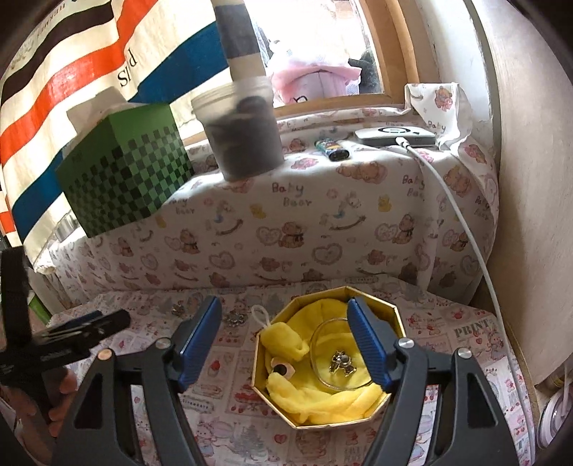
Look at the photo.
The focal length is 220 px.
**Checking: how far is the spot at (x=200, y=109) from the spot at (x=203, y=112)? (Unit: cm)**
0.5 centimeters

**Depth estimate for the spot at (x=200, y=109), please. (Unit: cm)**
18.2 centimeters

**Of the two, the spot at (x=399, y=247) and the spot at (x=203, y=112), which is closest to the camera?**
The spot at (x=203, y=112)

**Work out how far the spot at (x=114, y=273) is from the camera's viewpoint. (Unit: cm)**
31.8 centimeters

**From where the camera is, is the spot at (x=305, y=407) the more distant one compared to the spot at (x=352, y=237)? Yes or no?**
No

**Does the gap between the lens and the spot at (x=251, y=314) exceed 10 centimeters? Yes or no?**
Yes

